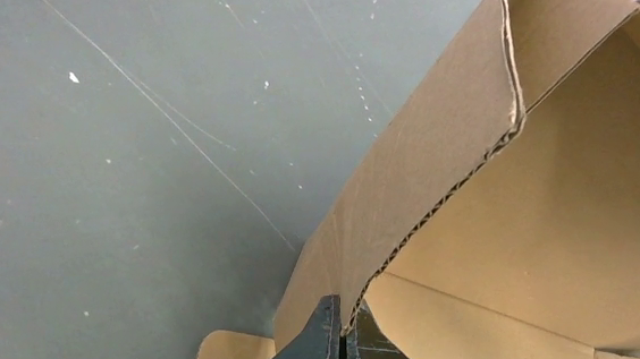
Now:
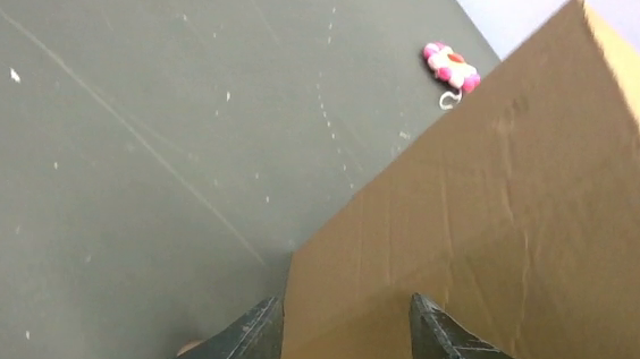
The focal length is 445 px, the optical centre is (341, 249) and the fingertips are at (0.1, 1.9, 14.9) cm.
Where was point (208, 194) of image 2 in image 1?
[243, 183]
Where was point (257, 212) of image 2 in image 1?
[288, 199]
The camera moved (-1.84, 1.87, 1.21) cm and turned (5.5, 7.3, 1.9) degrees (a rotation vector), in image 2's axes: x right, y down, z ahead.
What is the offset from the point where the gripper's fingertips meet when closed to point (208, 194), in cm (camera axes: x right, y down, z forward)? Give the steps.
Same point in image 1: (243, 183)
Lens distortion: small
With the camera's turn undone = (243, 183) rotated by (-5.5, -7.3, -1.9) degrees = (181, 229)
Disparity in y = 229 - 194 = 35 px
Pixels from centre = 229 - 249 = -20 px
Depth = (focal length * move down - pixels from centre * move ahead) / disparity = (445 * 1.87 - (-20) * 1.21) / 35 = (832.15 - (-24.2)) / 35 = 856.35 / 35 = 24.5 cm
Right of the camera = (x - centre x) * depth / focal length = (208 - 341) * 24.5 / 445 = -7.3 cm
Down from the camera = (y - centre y) * depth / focal length = (194 - 249) * 24.5 / 445 = -3.0 cm
Offset = (right, down, depth) - fingertips = (-7.3, -3.0, 24.5) - (0.1, 1.9, 14.9) = (-7.4, -4.9, 9.6) cm
Between the fingers? no
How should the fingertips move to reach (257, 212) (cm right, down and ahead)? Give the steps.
Same point in image 1: (288, 199)
Lens distortion: small
With the camera's turn undone = (288, 199) rotated by (-5.5, -7.3, -1.9) degrees = (229, 244)
Disparity in y = 244 - 212 = 32 px
Pixels from centre = 244 - 249 = -5 px
Depth = (focal length * move down - pixels from centre * move ahead) / disparity = (445 * 1.87 - (-5) * 1.21) / 32 = (832.15 - (-6.05)) / 32 = 838.2 / 32 = 26.2 cm
Right of the camera = (x - centre x) * depth / focal length = (257 - 341) * 26.2 / 445 = -4.9 cm
Down from the camera = (y - centre y) * depth / focal length = (212 - 249) * 26.2 / 445 = -2.2 cm
Offset = (right, down, depth) - fingertips = (-4.9, -2.2, 26.2) - (0.1, 1.9, 14.9) = (-5.0, -4.1, 11.3) cm
Between the fingers? no
